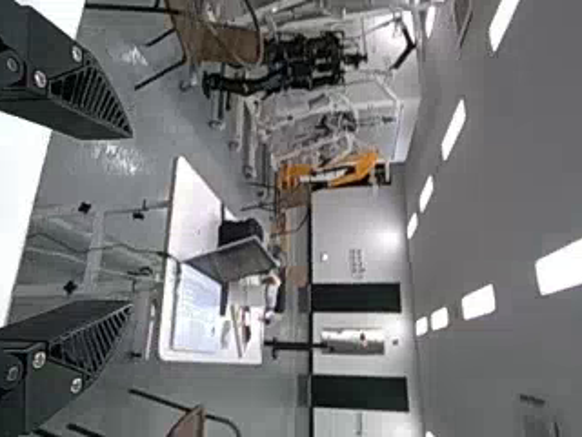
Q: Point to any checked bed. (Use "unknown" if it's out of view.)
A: unknown
Q: Distance from camera: which is greater, the spot at pixel (217, 155) or the spot at pixel (415, 90)?
A: The spot at pixel (415, 90).
Q: What is the true 3D distance from the spot at pixel (301, 203) to the spot at pixel (291, 48)?
A: Roughly 7.5 feet.
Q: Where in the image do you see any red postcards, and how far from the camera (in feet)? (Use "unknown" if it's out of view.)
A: unknown
Q: Give a pixel on a white table, and its distance along the optical axis in feet. (Use "unknown" if it's out of view.)
A: (186, 195), 4.0 feet
